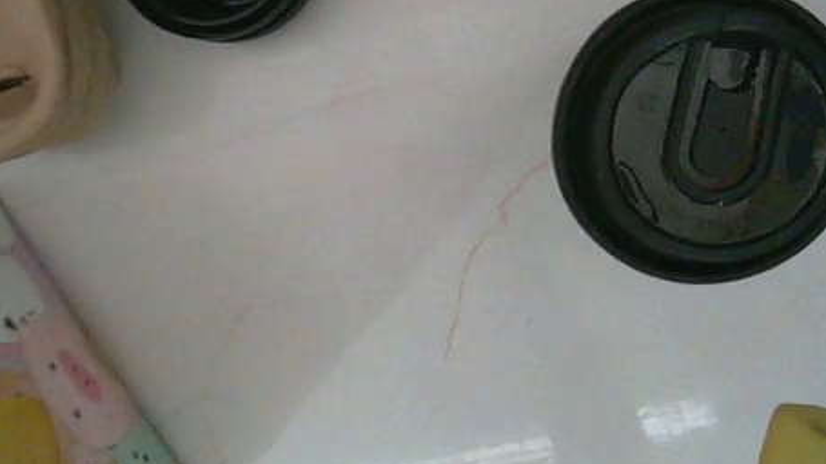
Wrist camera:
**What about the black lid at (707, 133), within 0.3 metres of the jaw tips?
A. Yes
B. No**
A.

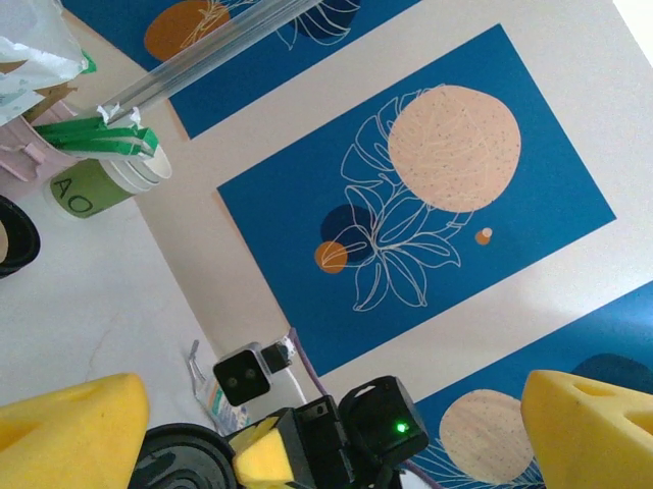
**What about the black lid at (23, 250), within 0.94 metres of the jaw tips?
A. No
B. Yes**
B.

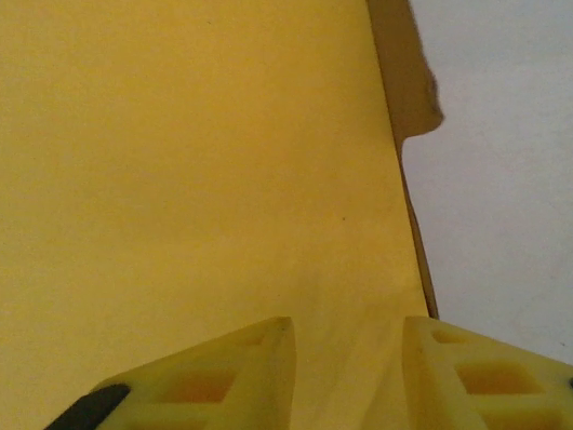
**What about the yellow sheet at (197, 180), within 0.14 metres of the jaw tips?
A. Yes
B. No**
A.

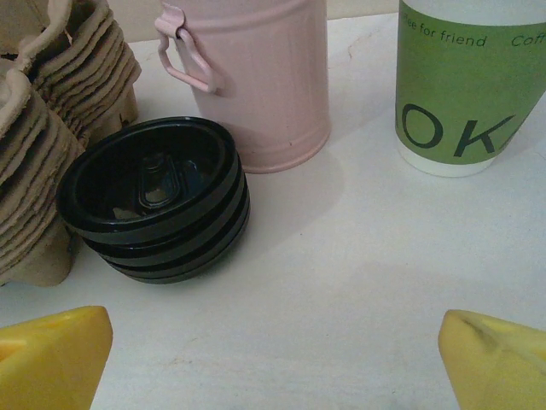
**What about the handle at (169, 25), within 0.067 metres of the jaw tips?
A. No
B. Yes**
A.

